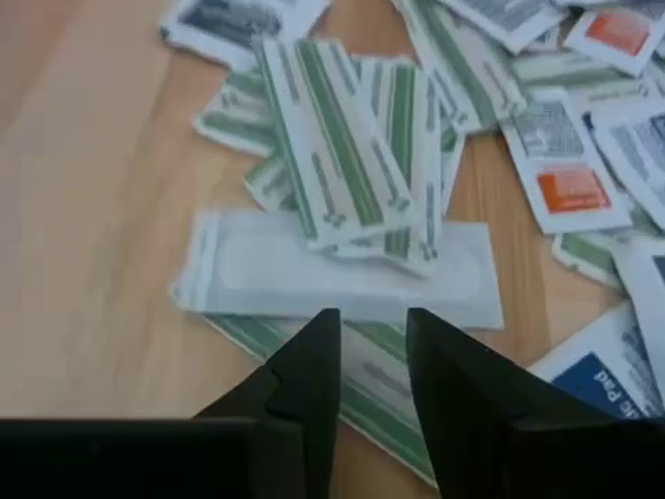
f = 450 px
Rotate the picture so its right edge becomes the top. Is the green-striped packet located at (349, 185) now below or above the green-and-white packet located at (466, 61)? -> Below
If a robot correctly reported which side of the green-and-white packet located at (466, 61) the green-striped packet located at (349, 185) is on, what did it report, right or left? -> Left
